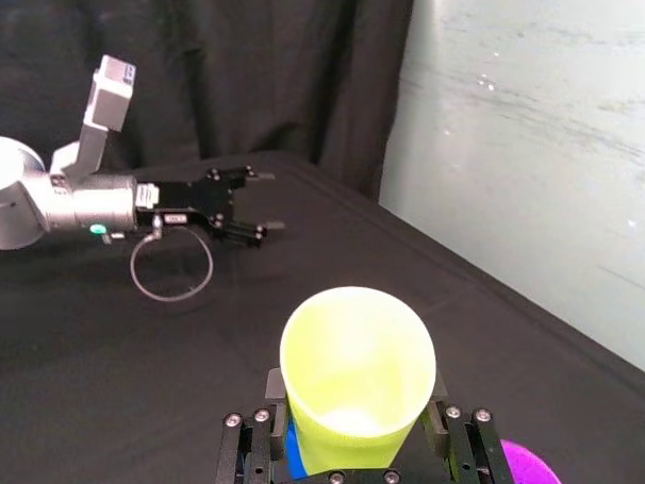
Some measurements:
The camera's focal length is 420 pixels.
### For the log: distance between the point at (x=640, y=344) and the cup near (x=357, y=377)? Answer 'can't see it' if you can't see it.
71.3 cm

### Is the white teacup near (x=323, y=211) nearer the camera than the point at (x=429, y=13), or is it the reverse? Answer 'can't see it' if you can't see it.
can't see it

